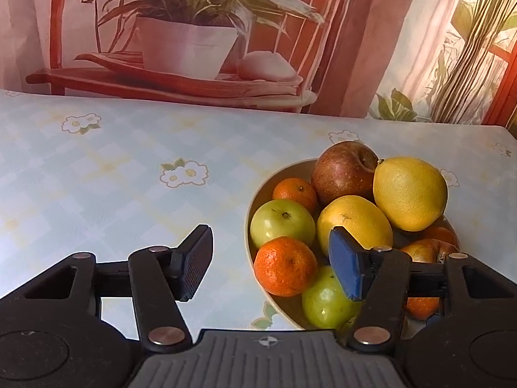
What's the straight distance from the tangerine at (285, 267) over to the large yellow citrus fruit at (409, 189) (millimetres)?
108
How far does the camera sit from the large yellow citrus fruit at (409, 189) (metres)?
0.239
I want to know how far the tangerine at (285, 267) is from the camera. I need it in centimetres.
20.2
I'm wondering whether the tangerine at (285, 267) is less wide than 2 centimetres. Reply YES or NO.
NO.
